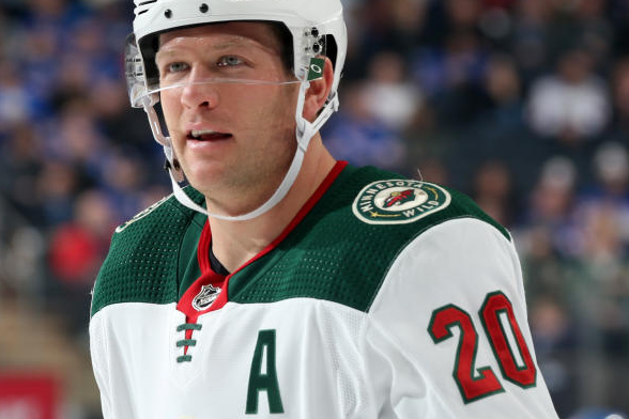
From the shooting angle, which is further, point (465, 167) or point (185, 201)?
point (465, 167)

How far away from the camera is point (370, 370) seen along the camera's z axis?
347 cm

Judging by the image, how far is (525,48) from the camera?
20017 millimetres

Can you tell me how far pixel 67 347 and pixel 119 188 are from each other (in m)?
4.02

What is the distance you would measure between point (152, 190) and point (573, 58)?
129 inches

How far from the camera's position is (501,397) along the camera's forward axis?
11.0 feet

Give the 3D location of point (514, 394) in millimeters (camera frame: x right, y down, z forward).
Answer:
(235, 218, 3384)

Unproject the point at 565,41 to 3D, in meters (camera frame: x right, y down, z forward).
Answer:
(1.73, -1.16, 19.91)

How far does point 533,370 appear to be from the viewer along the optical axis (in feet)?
11.5

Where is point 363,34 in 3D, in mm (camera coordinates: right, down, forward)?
(351, -1263, 20793)

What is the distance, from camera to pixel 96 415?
529 inches

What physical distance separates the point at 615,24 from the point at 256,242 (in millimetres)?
17299

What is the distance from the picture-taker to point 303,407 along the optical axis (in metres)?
3.59

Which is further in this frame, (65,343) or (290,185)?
(65,343)

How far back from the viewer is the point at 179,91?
390cm

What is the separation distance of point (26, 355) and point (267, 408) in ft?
32.2

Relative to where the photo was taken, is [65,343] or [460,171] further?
[460,171]

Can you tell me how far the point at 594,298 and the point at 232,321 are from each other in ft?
33.1

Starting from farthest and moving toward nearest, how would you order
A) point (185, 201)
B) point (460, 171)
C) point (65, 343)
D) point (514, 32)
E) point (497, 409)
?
point (514, 32)
point (460, 171)
point (65, 343)
point (185, 201)
point (497, 409)

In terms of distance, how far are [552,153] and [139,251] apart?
542 inches

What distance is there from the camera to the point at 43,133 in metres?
19.2

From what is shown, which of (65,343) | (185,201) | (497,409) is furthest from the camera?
(65,343)

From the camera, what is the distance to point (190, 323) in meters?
3.92
